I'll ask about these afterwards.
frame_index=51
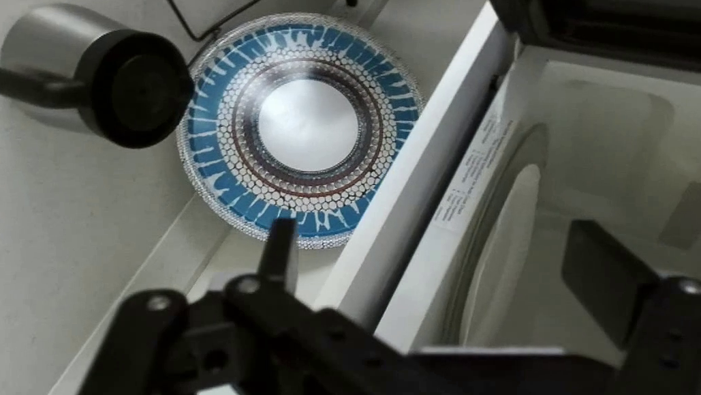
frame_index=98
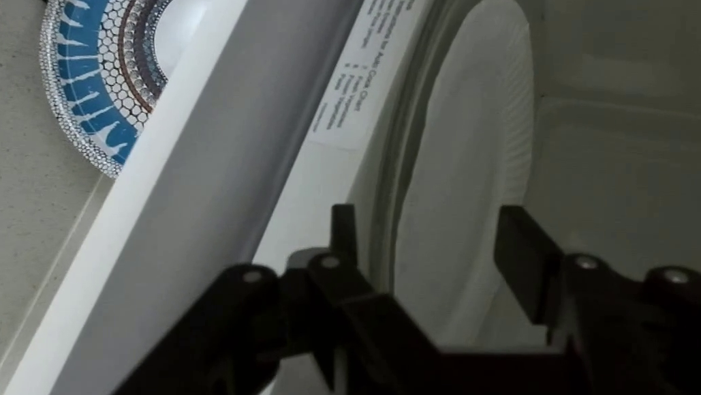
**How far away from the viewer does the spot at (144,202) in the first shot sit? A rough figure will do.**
around 0.82 m

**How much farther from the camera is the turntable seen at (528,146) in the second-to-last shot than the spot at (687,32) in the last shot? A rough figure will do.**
0.11 m

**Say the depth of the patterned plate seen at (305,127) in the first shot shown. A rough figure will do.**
around 0.84 m

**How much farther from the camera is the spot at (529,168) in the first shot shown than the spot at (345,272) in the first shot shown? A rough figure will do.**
around 0.10 m

